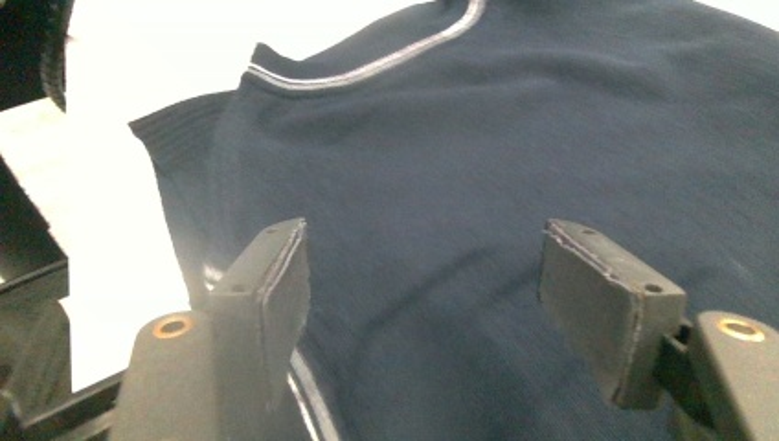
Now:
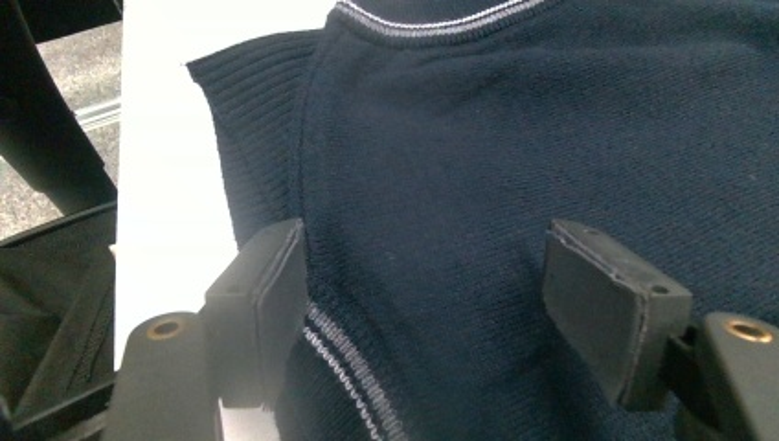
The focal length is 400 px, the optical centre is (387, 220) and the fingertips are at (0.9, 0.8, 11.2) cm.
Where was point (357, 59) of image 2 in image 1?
[266, 109]
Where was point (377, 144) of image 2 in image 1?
[287, 172]
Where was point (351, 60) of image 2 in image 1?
[262, 110]
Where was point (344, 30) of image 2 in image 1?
[255, 88]
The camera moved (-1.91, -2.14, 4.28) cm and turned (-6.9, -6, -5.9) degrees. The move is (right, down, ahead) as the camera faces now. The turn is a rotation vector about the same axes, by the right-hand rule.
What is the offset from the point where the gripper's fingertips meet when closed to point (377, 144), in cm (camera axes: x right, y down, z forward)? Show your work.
Same point in image 1: (287, 172)
Lens distortion: small
Corrected for the turn = (287, 172) rotated by (6.9, 6, 5.9) degrees = (337, 116)
Shift in x = 337 − 377 = -40 px
Pixels from centre = 337 − 387 = -50 px
Depth = (focal length × move right − pixels from centre × move ahead) ÷ shift = (400 × (-1.91) − (-50) × 4.28) ÷ (-40) = (-764 − (-214)) ÷ (-40) = -550 ÷ (-40) = 13.8 cm
Right of the camera = (x − centre x) × depth ÷ focal length = (377 − 387) × 13.8 ÷ 400 = -0.3 cm
Down from the camera = (y − centre y) × depth ÷ focal length = (144 − 220) × 13.8 ÷ 400 = -2.6 cm
Offset = (right, down, depth) − fingertips = (-0.3, -2.6, 13.8) − (0.9, 0.8, 11.2) = (-1.2, -3.4, 2.6) cm
Between the fingers? no
